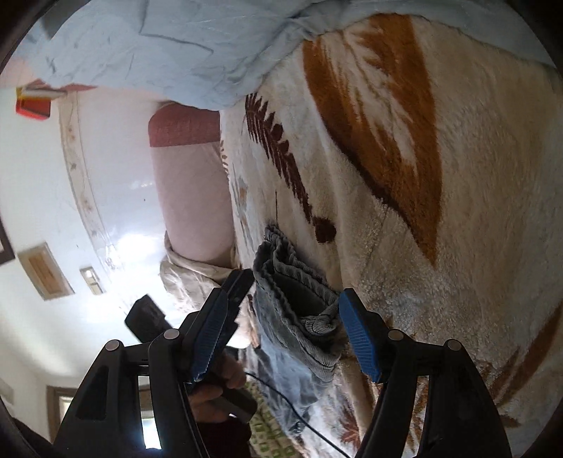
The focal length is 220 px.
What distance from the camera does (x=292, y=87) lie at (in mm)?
160

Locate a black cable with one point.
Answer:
[309, 426]

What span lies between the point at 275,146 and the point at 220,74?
114 millimetres

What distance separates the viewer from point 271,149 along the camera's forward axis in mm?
231

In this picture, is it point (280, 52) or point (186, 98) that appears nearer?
point (280, 52)

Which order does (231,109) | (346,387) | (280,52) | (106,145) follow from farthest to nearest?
(106,145), (231,109), (346,387), (280,52)

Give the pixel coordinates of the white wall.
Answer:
[70, 176]

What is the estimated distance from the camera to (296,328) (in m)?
0.173

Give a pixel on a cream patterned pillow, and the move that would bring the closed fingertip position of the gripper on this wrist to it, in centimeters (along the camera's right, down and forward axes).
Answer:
[190,278], offset (-28.5, 9.8, 51.3)

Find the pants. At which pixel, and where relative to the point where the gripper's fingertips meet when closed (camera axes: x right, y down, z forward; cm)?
[299, 292], offset (1.7, 1.6, 6.9)

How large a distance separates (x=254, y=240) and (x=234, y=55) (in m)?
0.278

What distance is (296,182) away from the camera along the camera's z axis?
0.648 ft

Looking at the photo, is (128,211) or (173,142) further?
(128,211)

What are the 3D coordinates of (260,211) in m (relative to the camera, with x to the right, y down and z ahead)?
(-0.026, -0.034, 0.301)

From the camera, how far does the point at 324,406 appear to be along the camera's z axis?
24.1cm

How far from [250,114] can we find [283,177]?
12.7 cm

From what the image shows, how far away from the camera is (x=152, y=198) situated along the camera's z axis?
0.737 metres

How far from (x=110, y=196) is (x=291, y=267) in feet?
2.710

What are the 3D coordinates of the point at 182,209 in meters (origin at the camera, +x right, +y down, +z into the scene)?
(-0.265, -0.073, 0.550)

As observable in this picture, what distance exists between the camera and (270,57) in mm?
150

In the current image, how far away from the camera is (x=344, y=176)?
0.135 m
